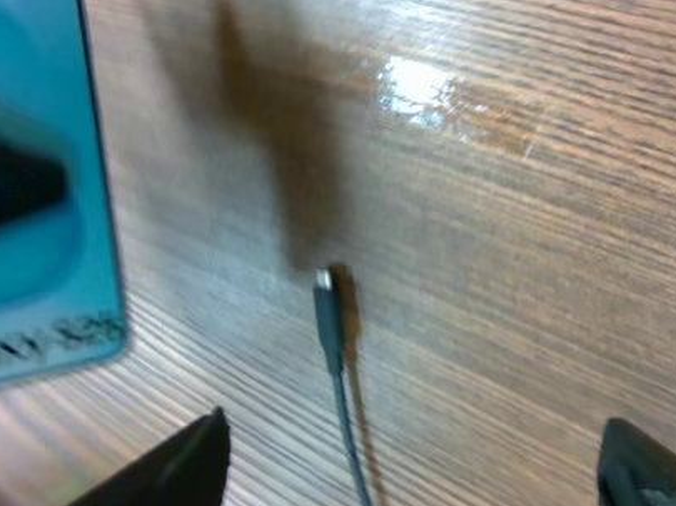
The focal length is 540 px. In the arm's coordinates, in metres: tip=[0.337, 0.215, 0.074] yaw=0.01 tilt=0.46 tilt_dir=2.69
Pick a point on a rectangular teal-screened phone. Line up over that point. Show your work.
Rectangular teal-screened phone: at (5, 309)
Spot straight below the gripper: (525, 297)
Offset right in the image ≈ -0.131 m
Offset up in the image ≈ 0.001 m
Image right, in the arm's axes = (cos(yaw), sin(yaw)) = (cos(0.01), sin(0.01)) = (1.000, 0.010)
Image up, in the arm's axes = (-sin(yaw), cos(yaw)) = (-0.010, 1.000)
Move = offset right * image right + offset up * image up = -0.131 * (1.000, 0.010) + 0.001 * (-0.010, 1.000) = (-0.131, 0.000) m
Goal = tip + move = (0.337, 0.215) + (-0.131, 0.000) = (0.206, 0.215) m
Distance to move = sqrt((-0.131)^2 + 0.000^2) = 0.131 m
Lined up before moving (within 0.02 m)? 0.131 >= 0.02, so no
